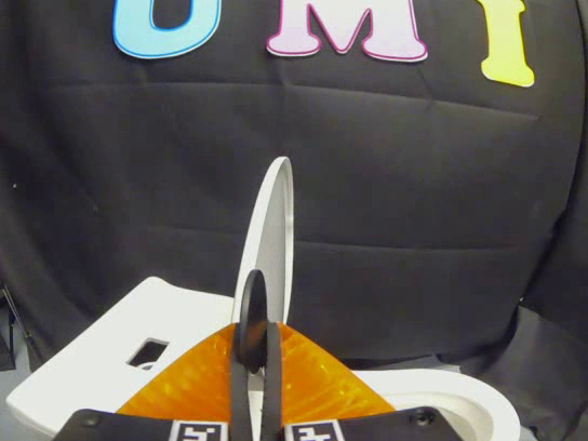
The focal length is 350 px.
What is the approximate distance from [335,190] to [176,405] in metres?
0.67

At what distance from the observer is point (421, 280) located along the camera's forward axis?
80.8 centimetres

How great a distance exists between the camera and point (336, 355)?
90.2 centimetres

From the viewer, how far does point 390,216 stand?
29.46 inches

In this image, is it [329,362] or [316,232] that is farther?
[316,232]

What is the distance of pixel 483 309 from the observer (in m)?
0.87

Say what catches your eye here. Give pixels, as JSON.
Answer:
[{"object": "white toilet lid", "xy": [274, 240]}]

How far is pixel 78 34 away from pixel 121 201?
509 millimetres

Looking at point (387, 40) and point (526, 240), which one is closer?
point (387, 40)

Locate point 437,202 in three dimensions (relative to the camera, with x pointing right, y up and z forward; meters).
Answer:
(0.317, 0.039, 0.739)

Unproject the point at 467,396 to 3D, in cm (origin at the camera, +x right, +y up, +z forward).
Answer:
(27.1, -31.4, 43.4)

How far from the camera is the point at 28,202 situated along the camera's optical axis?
2.508 feet

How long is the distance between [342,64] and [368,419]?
28.31 inches

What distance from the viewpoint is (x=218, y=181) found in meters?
0.73

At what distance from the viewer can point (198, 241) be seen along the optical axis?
77.7 cm

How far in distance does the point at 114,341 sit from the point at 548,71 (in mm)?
1068

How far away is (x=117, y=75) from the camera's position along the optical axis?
66.7 cm

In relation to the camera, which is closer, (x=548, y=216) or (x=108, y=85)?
(x=108, y=85)
